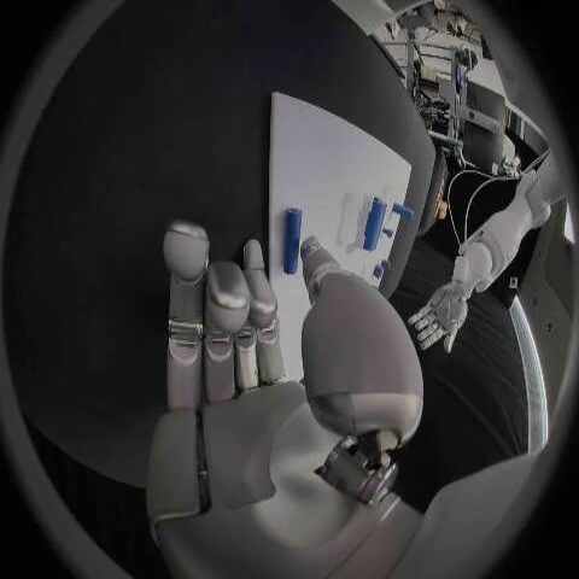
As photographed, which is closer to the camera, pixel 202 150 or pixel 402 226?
pixel 202 150

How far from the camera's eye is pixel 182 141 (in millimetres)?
75

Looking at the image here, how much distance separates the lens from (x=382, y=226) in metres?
0.274

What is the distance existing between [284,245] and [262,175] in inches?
2.29

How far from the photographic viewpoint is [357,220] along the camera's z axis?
8.02 inches

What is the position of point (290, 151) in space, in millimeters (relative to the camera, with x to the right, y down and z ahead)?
(4, -92, 117)

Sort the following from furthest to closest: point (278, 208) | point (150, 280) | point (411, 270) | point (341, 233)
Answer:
point (411, 270)
point (341, 233)
point (278, 208)
point (150, 280)

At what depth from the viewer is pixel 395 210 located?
0.265 metres

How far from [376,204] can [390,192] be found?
0.357 ft

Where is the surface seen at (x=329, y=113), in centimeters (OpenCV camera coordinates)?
(4.3, -13.3, 11.7)

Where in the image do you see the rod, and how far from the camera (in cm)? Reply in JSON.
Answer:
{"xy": [293, 240], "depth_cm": 14.1}

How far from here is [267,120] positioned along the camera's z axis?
98 mm

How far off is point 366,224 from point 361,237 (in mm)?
16

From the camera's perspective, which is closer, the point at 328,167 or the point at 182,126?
the point at 182,126

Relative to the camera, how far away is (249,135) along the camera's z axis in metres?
0.098

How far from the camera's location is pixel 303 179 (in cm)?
13.7

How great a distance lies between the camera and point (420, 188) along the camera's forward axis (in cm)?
39.9

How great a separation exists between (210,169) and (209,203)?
0.020 metres
